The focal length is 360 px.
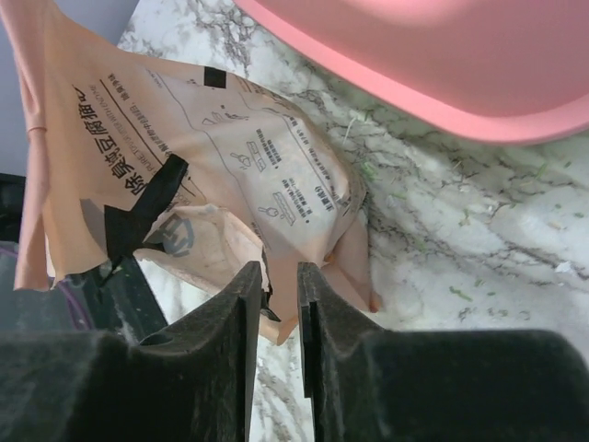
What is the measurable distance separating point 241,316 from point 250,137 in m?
0.16

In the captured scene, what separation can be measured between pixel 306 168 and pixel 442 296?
13.4cm

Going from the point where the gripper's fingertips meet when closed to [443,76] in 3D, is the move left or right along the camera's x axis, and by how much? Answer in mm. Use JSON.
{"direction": "right", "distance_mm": 77}

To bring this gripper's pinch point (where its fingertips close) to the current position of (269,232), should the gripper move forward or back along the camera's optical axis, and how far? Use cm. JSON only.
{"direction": "forward", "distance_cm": 6.4}

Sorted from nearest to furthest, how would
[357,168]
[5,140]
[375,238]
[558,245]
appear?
[558,245], [375,238], [357,168], [5,140]

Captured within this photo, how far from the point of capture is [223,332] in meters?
0.08

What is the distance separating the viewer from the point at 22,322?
2.254 feet

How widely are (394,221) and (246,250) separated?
0.14m

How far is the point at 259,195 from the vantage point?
0.727ft

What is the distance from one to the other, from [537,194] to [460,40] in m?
0.14

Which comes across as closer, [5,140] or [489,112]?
[489,112]

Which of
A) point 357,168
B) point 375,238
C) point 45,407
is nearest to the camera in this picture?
point 45,407

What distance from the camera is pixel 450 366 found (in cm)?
3.3

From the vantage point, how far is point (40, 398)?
0.03 metres

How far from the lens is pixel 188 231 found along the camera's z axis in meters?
0.19

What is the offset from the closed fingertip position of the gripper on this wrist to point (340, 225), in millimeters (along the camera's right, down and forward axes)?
(34, -17, 80)

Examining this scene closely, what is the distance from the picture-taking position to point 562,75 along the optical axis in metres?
0.15

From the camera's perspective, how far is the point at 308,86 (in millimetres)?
362

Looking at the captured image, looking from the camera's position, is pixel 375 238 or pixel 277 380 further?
pixel 277 380

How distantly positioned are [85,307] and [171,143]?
46.1cm

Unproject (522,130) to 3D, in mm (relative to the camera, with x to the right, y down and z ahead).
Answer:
(107, -44, 170)

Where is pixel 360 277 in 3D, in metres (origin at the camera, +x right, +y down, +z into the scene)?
(0.049, 0.042, 0.276)

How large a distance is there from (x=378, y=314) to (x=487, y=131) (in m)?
0.16

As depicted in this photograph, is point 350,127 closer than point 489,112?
No

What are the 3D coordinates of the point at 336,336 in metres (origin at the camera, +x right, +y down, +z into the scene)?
(0.008, 0.023, 0.074)

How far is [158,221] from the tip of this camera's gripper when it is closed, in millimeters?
81

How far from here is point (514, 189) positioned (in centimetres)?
24.0
